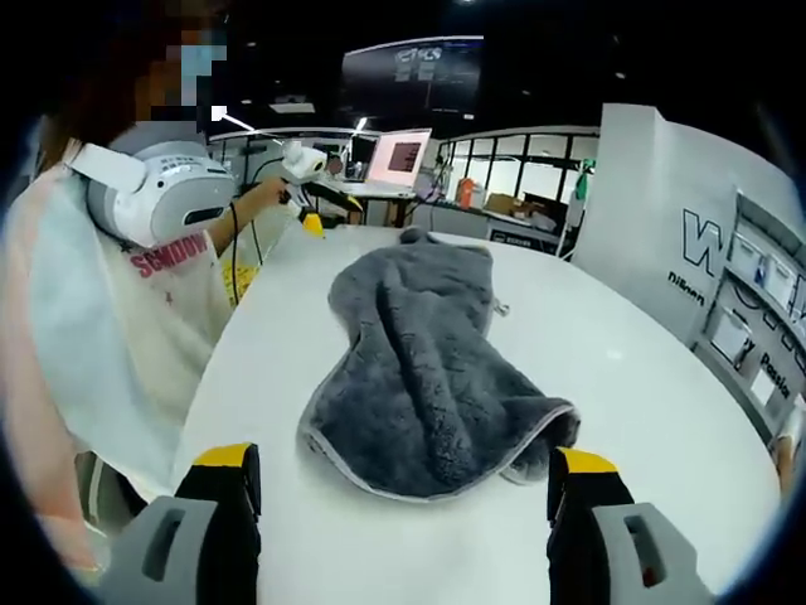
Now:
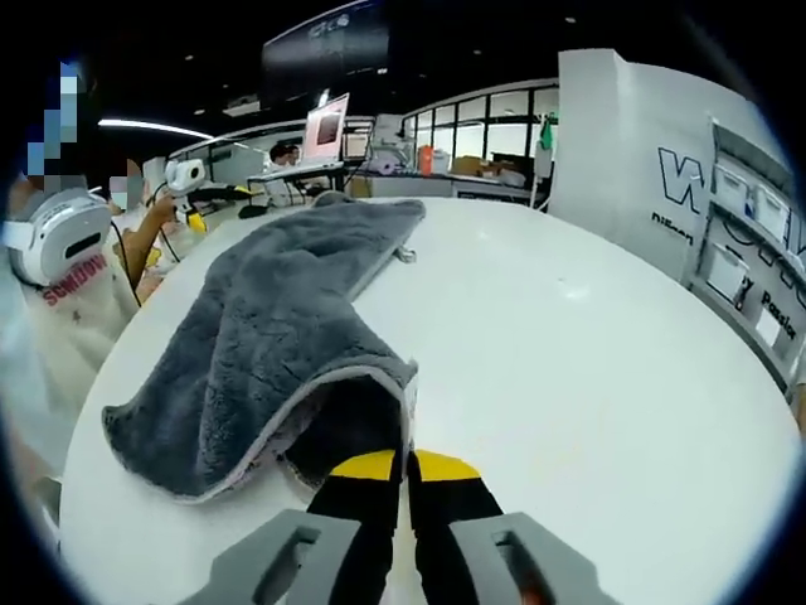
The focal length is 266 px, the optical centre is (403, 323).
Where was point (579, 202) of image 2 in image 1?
[604, 254]
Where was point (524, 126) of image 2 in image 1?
[559, 170]
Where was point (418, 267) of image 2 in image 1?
[513, 321]
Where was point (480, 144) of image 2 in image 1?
[513, 181]
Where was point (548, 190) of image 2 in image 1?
[575, 239]
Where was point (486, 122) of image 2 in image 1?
[522, 160]
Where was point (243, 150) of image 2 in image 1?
[279, 148]
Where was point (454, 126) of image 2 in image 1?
[490, 159]
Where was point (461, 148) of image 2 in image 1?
[495, 183]
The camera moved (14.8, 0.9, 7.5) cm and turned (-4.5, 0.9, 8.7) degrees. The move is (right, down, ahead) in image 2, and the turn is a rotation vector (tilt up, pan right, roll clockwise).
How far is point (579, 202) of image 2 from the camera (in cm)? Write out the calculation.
Match in image 1: (604, 254)
Lens distortion: too large to triangulate
Depth ≈ 197.2 cm
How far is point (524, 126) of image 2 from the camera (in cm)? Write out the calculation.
Match in image 1: (559, 170)
Lens distortion: too large to triangulate
Depth ≈ 280.1 cm
